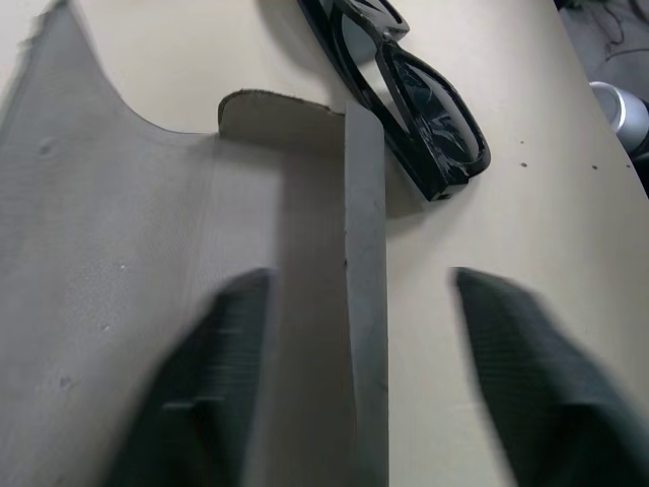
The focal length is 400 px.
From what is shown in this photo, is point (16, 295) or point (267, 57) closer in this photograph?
point (16, 295)

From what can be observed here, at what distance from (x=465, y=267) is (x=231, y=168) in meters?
0.082

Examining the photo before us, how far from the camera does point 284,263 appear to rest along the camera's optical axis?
119 millimetres

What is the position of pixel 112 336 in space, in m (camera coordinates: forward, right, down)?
(0.095, -0.051, 0.022)

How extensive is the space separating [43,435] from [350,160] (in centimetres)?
10.2

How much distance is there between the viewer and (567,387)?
0.199 feet

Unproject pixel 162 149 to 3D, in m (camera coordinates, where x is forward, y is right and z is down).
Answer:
(0.128, -0.053, -0.031)

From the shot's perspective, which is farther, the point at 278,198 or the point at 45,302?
the point at 278,198

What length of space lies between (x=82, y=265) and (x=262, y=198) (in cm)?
5.5

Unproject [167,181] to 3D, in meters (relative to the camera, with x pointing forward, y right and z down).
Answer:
(0.124, -0.049, -0.020)

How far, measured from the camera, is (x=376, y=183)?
0.121 metres

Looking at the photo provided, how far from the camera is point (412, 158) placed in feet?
0.473

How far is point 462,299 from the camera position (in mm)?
91

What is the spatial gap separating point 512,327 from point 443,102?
11.1 cm

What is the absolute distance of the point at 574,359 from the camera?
6.5cm

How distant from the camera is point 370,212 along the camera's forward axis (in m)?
0.113

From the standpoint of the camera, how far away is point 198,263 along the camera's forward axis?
0.373 ft

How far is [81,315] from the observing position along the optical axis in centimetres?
9.5

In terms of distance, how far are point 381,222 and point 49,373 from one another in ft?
0.289

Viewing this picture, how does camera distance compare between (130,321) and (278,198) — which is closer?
(130,321)

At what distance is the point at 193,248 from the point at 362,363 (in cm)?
6.2
